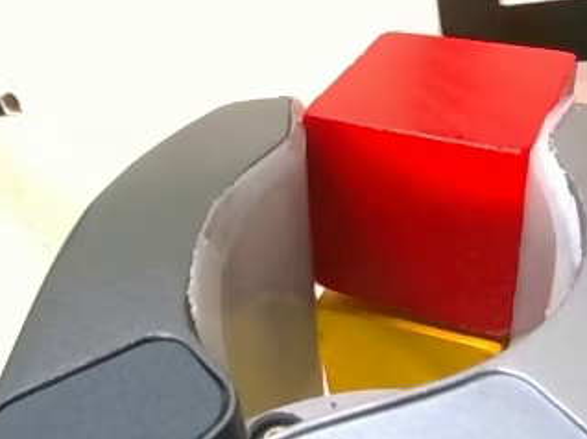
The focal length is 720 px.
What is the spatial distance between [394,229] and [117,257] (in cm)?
5.0

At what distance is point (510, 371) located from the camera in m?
0.064

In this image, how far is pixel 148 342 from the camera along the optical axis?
7.6 centimetres

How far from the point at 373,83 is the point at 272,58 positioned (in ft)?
0.359

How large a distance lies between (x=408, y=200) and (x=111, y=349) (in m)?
0.057

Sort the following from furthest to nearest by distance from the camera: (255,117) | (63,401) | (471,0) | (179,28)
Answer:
(179,28) > (471,0) > (255,117) > (63,401)

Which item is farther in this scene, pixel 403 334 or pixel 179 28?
pixel 179 28

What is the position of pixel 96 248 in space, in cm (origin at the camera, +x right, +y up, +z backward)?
(-2.4, -0.3, -8.9)

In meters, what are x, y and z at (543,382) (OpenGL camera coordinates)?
(0.022, -0.014, -0.063)

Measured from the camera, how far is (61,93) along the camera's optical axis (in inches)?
10.33

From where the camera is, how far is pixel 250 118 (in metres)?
0.109

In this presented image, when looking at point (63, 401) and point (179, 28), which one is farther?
point (179, 28)

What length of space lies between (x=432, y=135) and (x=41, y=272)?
0.834ft

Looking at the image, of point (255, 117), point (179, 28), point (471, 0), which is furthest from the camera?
point (179, 28)

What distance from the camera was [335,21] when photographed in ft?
0.700

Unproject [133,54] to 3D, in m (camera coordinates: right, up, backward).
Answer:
(-0.054, 0.056, -0.243)

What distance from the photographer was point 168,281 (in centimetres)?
8.2

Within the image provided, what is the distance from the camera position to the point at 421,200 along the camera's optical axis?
115mm

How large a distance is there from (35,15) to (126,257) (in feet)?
0.622

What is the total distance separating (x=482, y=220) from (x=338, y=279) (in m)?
0.030

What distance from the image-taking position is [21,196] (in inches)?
11.79

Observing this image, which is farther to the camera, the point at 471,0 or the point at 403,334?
the point at 471,0

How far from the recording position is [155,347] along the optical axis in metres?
0.075
